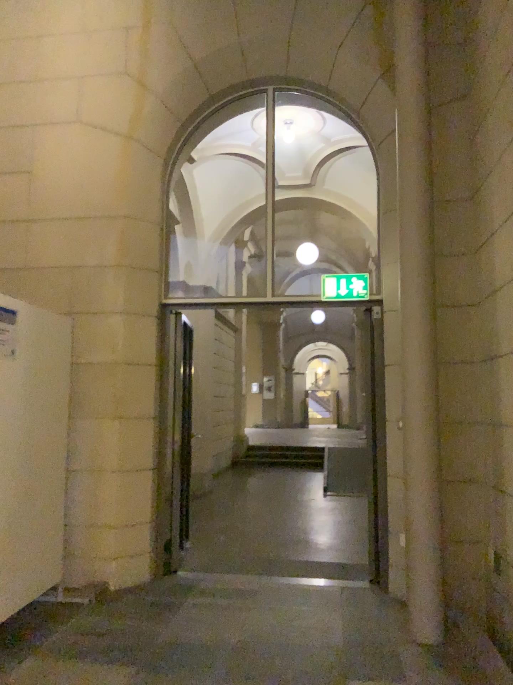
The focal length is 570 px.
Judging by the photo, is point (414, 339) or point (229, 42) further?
point (229, 42)

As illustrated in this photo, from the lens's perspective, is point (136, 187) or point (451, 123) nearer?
point (451, 123)

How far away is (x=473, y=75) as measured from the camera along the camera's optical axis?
3.72m

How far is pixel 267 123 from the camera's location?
4676 mm

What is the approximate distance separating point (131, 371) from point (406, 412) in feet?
6.93

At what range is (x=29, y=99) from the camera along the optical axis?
4703mm

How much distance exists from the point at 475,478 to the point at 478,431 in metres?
0.32

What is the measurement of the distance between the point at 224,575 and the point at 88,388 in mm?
1771

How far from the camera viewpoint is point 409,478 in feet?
11.1

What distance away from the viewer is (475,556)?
3760 mm

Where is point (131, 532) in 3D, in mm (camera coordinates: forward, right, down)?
(4246, -926, 1466)

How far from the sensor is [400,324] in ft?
11.6

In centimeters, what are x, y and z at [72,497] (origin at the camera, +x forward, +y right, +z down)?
(413, -133, 117)

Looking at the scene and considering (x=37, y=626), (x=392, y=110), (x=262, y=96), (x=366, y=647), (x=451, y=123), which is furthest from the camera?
(x=262, y=96)

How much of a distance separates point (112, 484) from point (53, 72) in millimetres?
3345

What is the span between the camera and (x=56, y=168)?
4598 millimetres

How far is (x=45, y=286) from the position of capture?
4.47 meters

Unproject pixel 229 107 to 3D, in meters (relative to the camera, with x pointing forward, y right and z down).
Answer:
(4.75, -0.21, -1.89)

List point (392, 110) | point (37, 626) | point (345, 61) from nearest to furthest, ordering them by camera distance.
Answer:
point (37, 626) < point (392, 110) < point (345, 61)

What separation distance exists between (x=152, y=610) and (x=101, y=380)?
1.65 meters

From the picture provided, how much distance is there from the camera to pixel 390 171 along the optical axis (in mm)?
4215

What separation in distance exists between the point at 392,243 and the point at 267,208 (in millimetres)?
1120

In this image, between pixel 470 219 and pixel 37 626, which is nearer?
pixel 37 626
